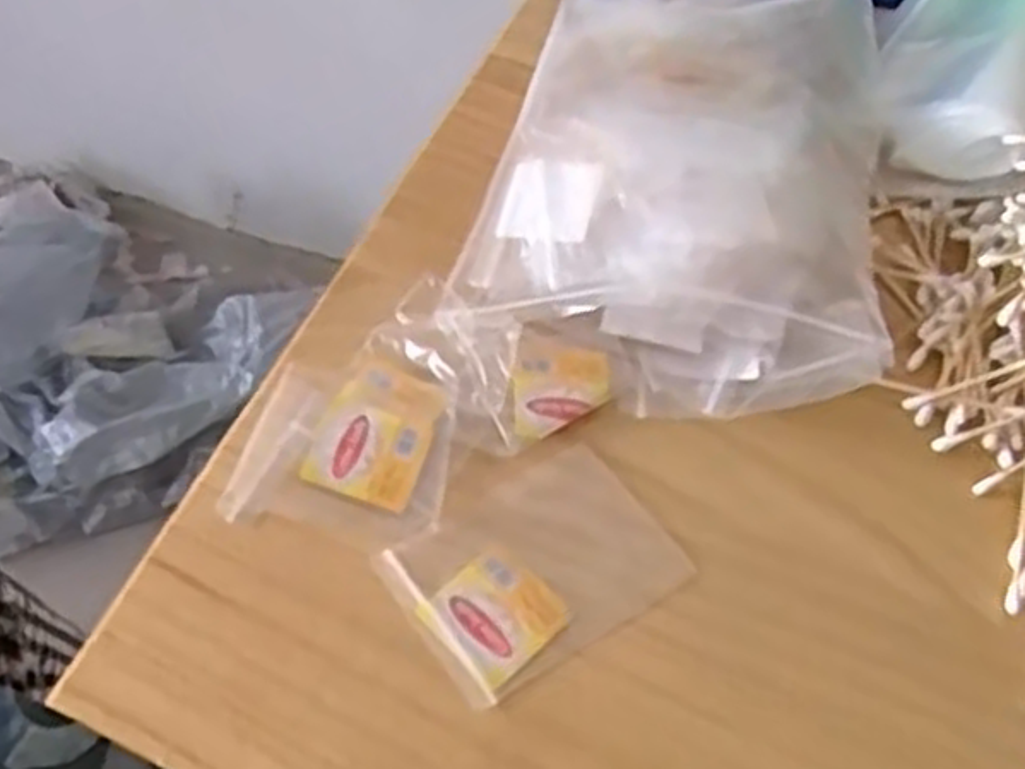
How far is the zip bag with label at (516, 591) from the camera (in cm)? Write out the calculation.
Edge pixels: (422, 638), (638, 501)
Physical size ≈ 9.4 cm
Apparent size = sqrt((638 - 422)^2 + (638 - 501)^2) = 256 px
Focal length ≈ 1140 px
Distance = focal length * physical size / apparent size = 1140 * 9.4 / 256 = 41.9 cm
